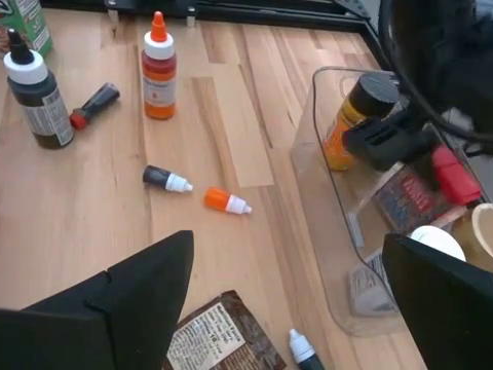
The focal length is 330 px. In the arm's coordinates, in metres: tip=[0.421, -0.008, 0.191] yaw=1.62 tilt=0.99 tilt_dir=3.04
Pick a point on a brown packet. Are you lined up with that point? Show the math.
Brown packet: at (221, 342)
Going straight down, the gripper lands at: (222, 349)
Offset right in the image ≈ -0.001 m
Offset up in the image ≈ 0.005 m
Image right, in the arm's axes = (cos(yaw), sin(yaw)) = (cos(1.62), sin(1.62)) = (-0.049, 0.999)
Image up, in the arm's axes = (-sin(yaw), cos(yaw)) = (-0.999, -0.049)
Move = offset right × image right + offset up × image up = -0.001 × (-0.049, 0.999) + 0.005 × (-0.999, -0.049) = (-0.005, -0.001) m
Goal = tip + move = (0.421, -0.008) + (-0.005, -0.001) = (0.416, -0.009) m
Distance to move = √((-0.005)² + (-0.001)²) = 0.005 m
Lined up (within 0.02 m)? 0.005 < 0.02, so yes
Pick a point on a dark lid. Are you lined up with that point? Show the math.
Dark lid: at (374, 93)
Going straight down, the gripper lands at: (222, 349)
Offset right in the image ≈ 0.116 m
Offset up in the image ≈ 0.209 m
Image right, in the arm's axes = (cos(yaw), sin(yaw)) = (cos(1.62), sin(1.62)) = (-0.049, 0.999)
Image up, in the arm's axes = (-sin(yaw), cos(yaw)) = (-0.999, -0.049)
Move = offset right × image right + offset up × image up = 0.116 × (-0.049, 0.999) + 0.209 × (-0.999, -0.049) = (-0.214, 0.106) m
Goal = tip + move = (0.421, -0.008) + (-0.214, 0.106) = (0.207, 0.098) m
Distance to move = √((-0.214)² + 0.106²) = 0.239 m
Lined up (within 0.02 m)? 0.239 ≥ 0.02, so no
